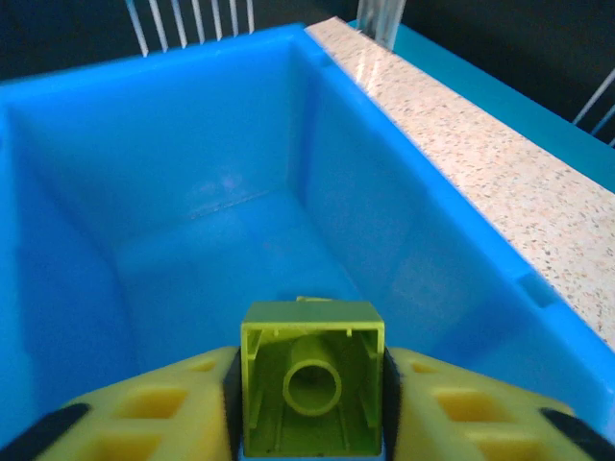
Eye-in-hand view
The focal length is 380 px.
What is the direct line distance between the lime green lego at (x=312, y=331) and the spot at (x=608, y=334) in centimetres? Answer in a sentence.
Answer:
I get 22.7 cm.
What is the depth value of the lime green lego at (x=312, y=331) in centimetres? Tell me briefly.
Answer:
Estimated at 9.3 cm.
What's the as-the-crow-flies distance from the spot at (x=436, y=405) to the spot at (x=232, y=158) in centimetres? Tell me briefly.
Answer:
Close to 19.6 cm.
